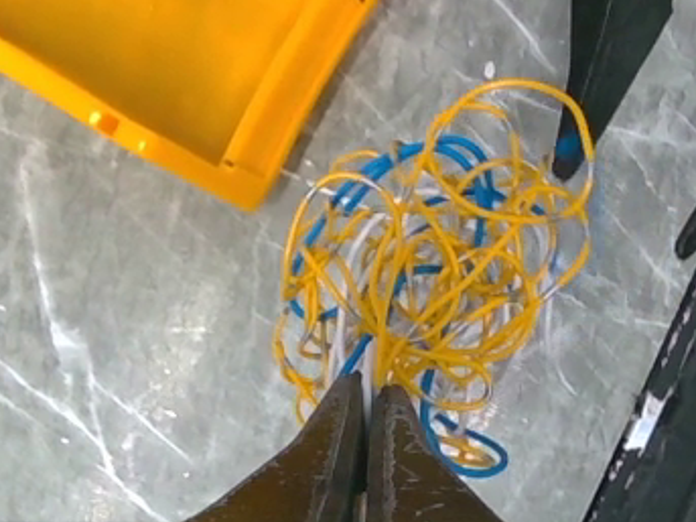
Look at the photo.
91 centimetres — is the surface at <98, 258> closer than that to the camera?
yep
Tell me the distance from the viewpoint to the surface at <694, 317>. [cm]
37.9 centimetres
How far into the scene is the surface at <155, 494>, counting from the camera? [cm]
37.4 centimetres
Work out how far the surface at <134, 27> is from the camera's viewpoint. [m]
0.376 metres
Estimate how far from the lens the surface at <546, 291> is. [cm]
36.5 centimetres
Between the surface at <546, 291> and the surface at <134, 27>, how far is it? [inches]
8.8 inches
